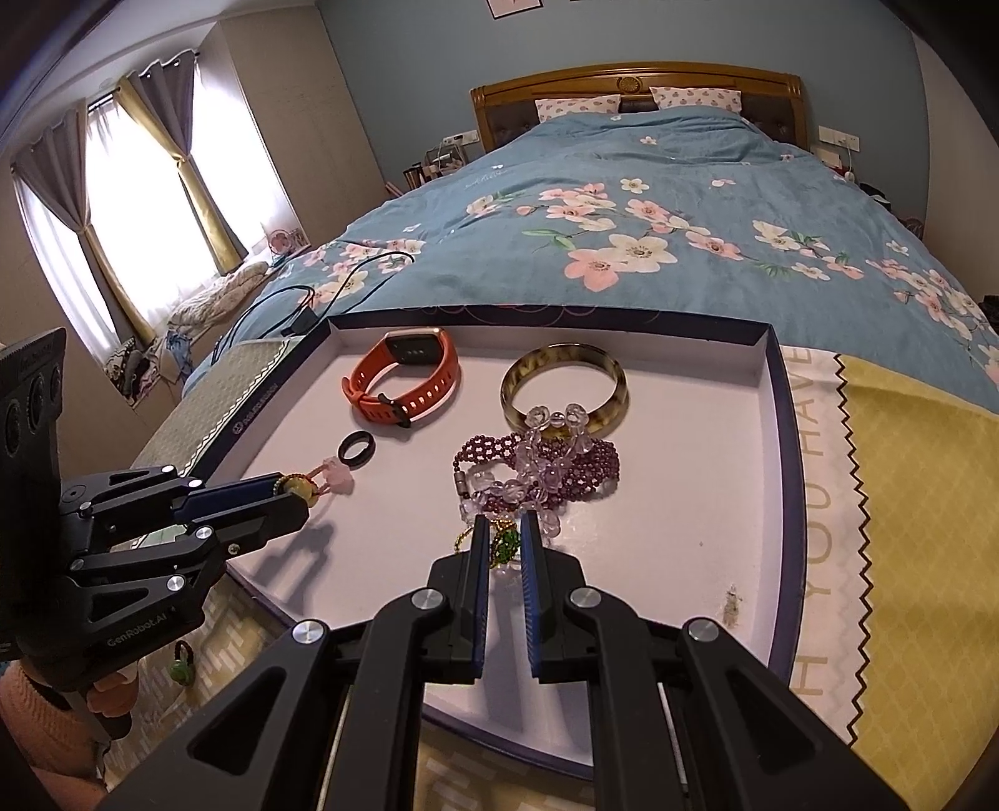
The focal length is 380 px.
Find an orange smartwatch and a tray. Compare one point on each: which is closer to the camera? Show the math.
Orange smartwatch: pixel (428, 344), depth ≈ 22.0 cm
Tray: pixel (702, 524), depth ≈ 12.7 cm
Depths: 12.7 < 22.0
Closer to the camera: tray
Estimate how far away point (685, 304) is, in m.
0.333
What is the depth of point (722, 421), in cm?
15.5
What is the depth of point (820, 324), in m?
0.277
